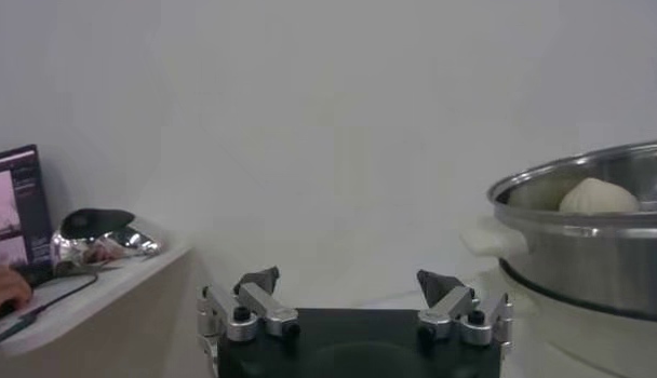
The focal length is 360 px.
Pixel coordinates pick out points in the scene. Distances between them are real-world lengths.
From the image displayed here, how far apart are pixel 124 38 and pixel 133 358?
0.617 m

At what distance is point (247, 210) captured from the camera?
66.4 cm

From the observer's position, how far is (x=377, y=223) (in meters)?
0.647

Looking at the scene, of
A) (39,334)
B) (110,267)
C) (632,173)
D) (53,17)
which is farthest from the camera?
(53,17)

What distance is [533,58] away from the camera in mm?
604

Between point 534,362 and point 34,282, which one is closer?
point 534,362

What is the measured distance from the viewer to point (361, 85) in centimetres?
62.9

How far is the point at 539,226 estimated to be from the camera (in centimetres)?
27.5

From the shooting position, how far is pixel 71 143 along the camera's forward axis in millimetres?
683

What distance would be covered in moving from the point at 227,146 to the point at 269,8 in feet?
0.839

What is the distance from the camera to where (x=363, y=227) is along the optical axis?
25.58 inches

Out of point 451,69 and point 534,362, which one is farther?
point 451,69

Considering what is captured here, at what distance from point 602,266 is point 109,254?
2.209 ft

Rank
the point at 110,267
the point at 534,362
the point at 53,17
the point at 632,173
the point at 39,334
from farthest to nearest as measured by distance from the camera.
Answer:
the point at 53,17 → the point at 110,267 → the point at 632,173 → the point at 39,334 → the point at 534,362

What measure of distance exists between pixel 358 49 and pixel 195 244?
0.468 meters

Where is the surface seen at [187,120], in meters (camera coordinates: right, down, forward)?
(-0.259, -0.126, 0.659)

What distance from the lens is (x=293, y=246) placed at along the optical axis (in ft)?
2.176

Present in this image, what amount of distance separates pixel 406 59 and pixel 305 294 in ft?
1.515

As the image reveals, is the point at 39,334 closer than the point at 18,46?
Yes

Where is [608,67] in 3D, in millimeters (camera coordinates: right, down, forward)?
(477, -206, 595)

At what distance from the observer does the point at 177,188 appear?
2.205 feet

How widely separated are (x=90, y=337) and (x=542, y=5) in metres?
1.044

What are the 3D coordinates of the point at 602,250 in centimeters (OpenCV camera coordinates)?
(18.6, 4.1, 23.7)
